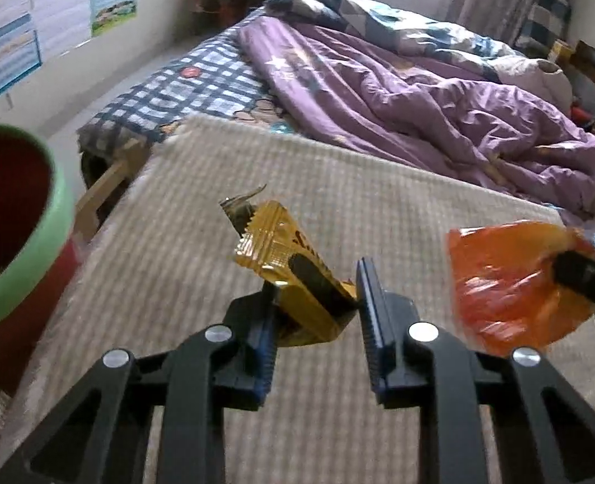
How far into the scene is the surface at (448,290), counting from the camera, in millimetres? About 297 millimetres from the camera.
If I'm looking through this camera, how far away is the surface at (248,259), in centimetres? Roughly 9.4 centimetres from the viewpoint.
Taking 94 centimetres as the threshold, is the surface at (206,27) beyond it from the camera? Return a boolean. True
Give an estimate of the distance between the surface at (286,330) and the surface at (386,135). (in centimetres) That's roughly 89.9 centimetres.
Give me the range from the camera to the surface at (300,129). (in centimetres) Close to 97.9 centimetres.
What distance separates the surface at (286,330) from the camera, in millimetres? The surface at (286,330) sits about 105 millimetres away.
